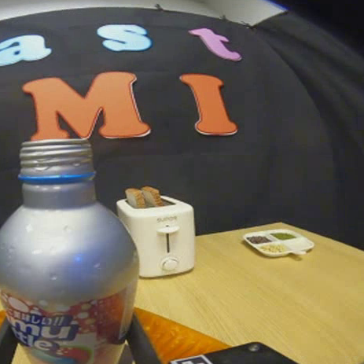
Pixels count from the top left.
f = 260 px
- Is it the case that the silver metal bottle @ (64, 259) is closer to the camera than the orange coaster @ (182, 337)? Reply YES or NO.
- YES
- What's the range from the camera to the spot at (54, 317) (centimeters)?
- roughly 7.6 centimeters
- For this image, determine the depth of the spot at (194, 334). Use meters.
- roughly 0.103 meters
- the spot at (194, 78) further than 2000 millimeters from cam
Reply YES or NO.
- NO
